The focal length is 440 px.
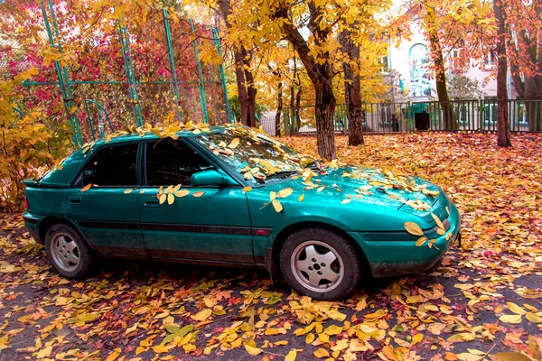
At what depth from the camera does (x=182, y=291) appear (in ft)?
14.1

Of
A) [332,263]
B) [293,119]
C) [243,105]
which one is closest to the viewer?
[332,263]

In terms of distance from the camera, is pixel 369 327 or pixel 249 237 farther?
pixel 249 237

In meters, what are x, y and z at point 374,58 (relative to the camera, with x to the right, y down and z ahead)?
(4.21, -4.98, 17.78)

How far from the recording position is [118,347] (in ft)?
11.3

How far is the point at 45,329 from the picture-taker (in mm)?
3812

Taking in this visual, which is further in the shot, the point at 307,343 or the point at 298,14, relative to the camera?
the point at 298,14

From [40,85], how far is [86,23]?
156 cm

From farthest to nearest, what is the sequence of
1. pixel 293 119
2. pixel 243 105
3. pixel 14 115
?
pixel 293 119 → pixel 243 105 → pixel 14 115

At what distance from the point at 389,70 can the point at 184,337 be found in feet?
113

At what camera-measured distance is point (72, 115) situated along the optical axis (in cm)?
855

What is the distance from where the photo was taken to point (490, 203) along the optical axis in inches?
258

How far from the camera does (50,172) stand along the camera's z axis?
196 inches

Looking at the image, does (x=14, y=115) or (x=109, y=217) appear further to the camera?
(x=14, y=115)

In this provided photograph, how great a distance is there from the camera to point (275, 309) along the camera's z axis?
371 cm

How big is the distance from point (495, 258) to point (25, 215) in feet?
16.9

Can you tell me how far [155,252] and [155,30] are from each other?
858cm

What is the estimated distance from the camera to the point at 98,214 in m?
4.48

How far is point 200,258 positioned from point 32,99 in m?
5.92

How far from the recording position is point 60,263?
16.1 feet

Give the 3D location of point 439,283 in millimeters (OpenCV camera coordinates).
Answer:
(1502, 922, 3896)

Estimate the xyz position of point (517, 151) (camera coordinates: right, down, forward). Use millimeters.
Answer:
(6657, -794, 11820)

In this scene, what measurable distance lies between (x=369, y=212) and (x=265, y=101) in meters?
23.6
